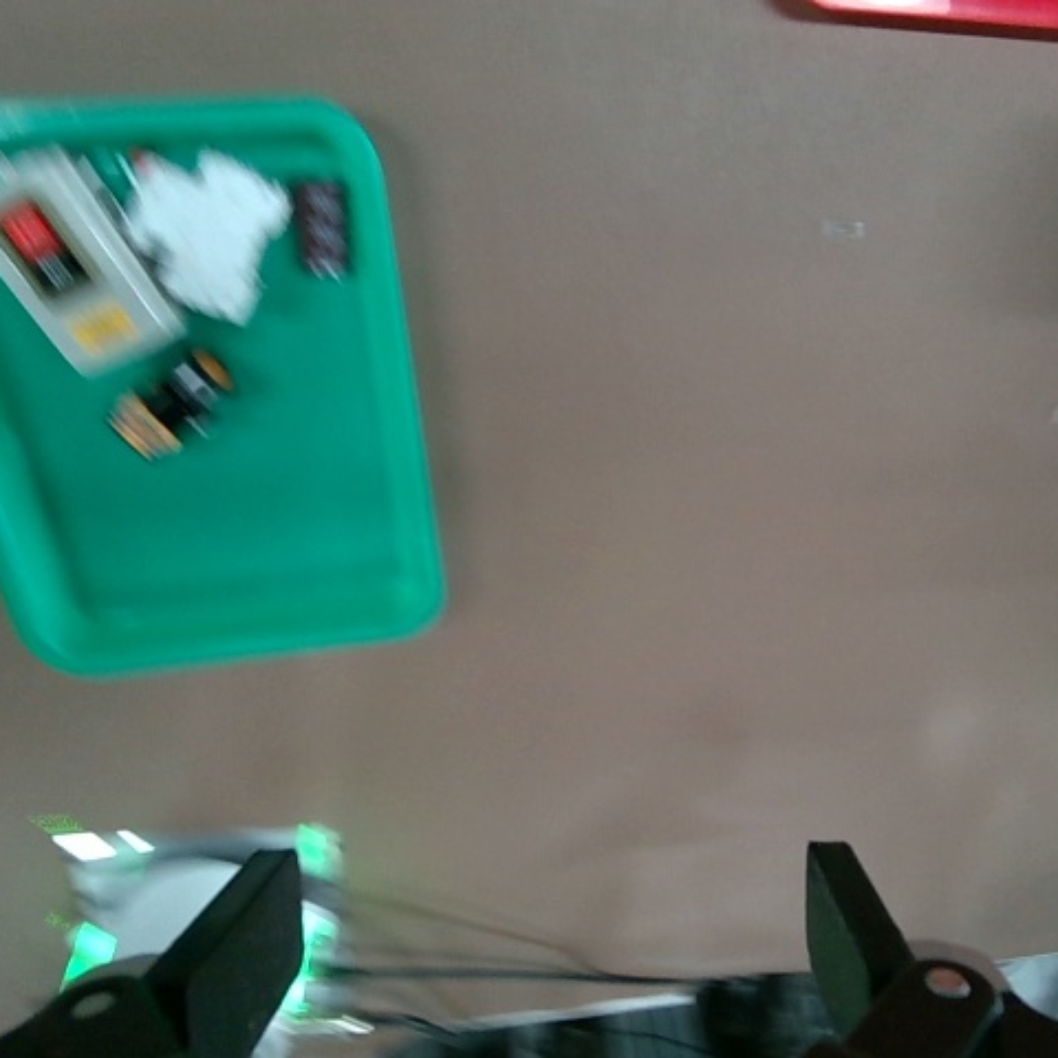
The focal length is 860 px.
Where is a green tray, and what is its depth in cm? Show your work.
Position in the image: (232, 552)
Edges: (127, 99), (197, 661)
Apparent size = √((197 - 127)² + (661 - 99)²) = 566 px
Physical size ≈ 33.5 cm
Distance from the camera = focal length × physical size / apparent size = 860 × 33.5 / 566 = 50.9 cm
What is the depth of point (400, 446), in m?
0.543
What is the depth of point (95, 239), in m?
0.430
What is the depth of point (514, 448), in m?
0.573
